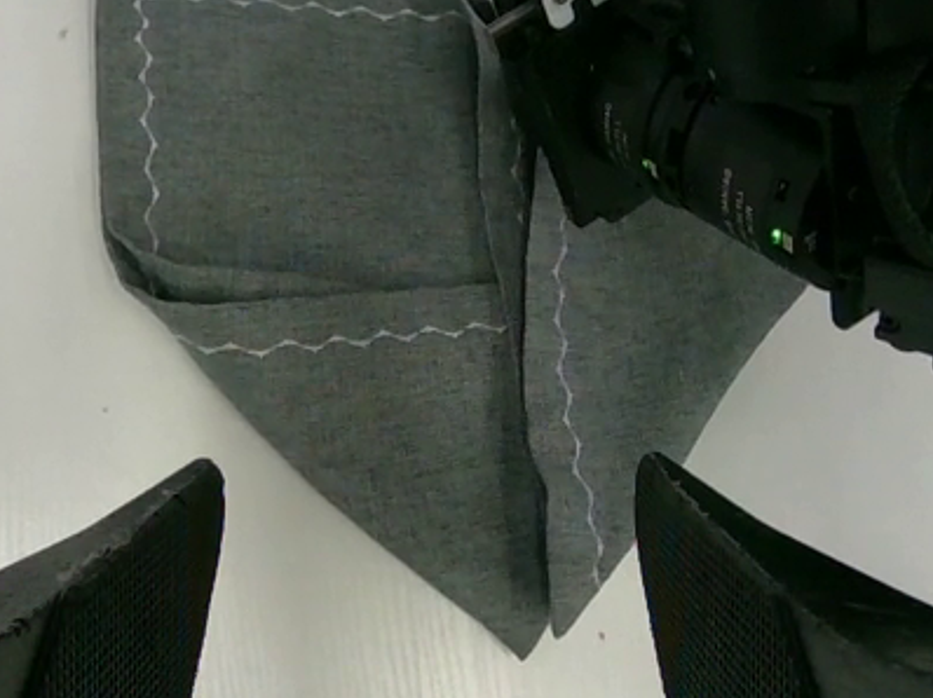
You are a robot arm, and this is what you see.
How far does the hand need to go straight ahead to be even with the dark grey square cloth napkin seen at (467, 364) (centimetres)?
Answer:
about 17.7 cm
teleop check: sideways distance from claw to the dark grey square cloth napkin seen at (467, 364) (centimetres)?
Answer:
right by 1.8 cm
